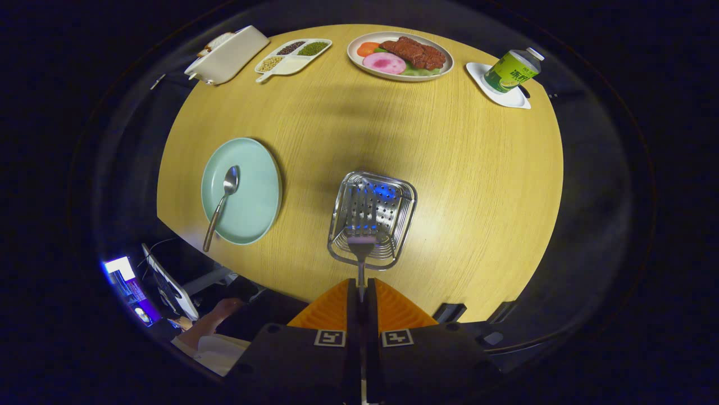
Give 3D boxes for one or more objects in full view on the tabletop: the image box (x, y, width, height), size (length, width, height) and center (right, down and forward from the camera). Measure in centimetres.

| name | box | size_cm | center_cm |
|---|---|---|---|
| light green plate | [201, 138, 80, 107] | [22.1, 20.6, 2.8] | [-23.2, -2.8, 28.8] |

